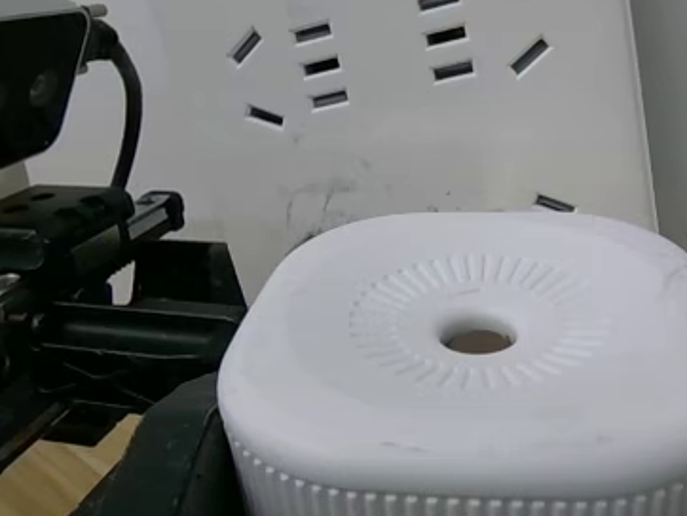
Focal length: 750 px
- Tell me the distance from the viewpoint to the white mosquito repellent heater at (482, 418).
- About 0.067 m.
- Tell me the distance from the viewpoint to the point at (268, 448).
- About 0.069 m.
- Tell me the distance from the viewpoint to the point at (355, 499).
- About 0.065 m.
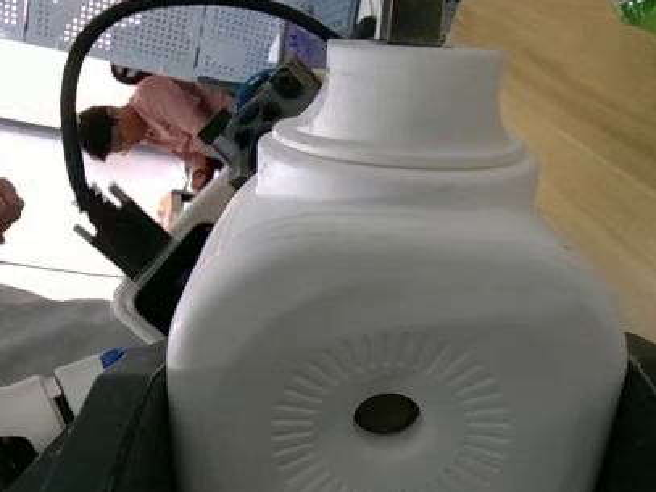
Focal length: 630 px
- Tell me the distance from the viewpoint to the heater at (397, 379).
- About 0.075 m.
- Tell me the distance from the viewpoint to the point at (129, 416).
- About 0.071 m.
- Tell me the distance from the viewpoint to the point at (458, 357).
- About 0.073 m.
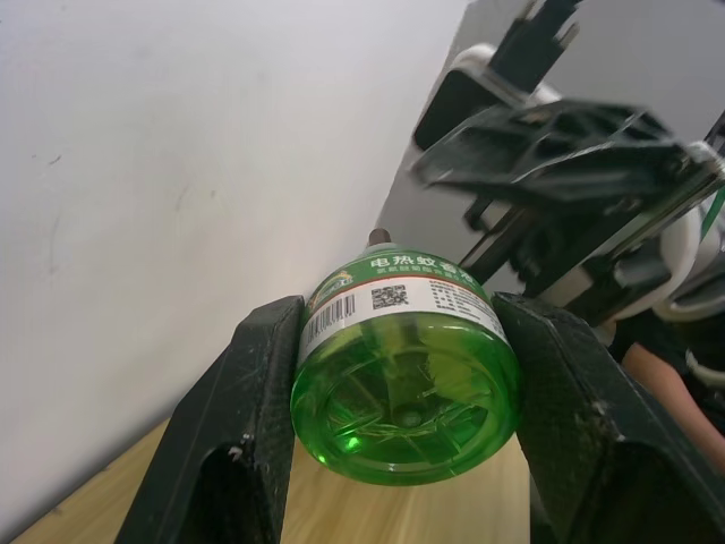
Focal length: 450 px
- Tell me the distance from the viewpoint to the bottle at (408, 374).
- About 0.076 m.
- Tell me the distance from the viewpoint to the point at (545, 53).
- About 0.132 m.
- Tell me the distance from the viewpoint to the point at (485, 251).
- About 0.150 m.
